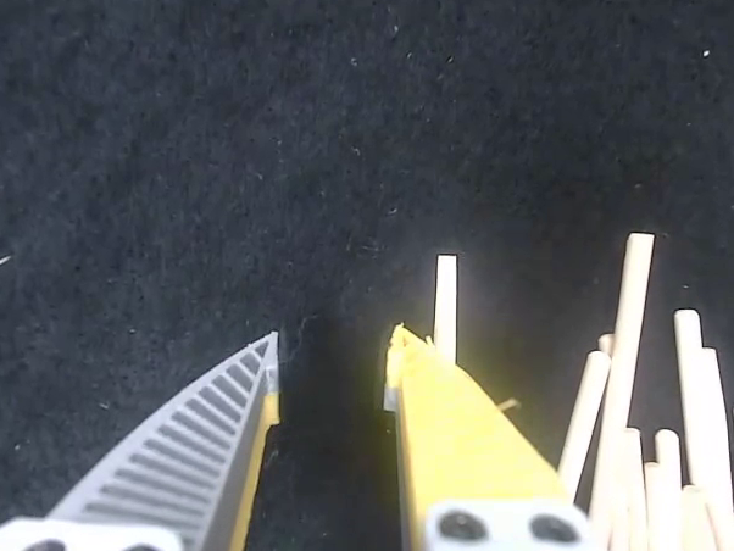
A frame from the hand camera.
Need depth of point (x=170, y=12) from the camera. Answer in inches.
approximately 5.0 inches
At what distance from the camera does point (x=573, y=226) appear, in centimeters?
approximately 14.6 centimeters
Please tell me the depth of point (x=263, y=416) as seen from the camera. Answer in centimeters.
approximately 11.3 centimeters
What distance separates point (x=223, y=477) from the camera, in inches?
approximately 3.4 inches
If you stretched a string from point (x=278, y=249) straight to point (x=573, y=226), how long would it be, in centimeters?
approximately 7.6 centimeters
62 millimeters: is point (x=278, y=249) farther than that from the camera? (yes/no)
yes
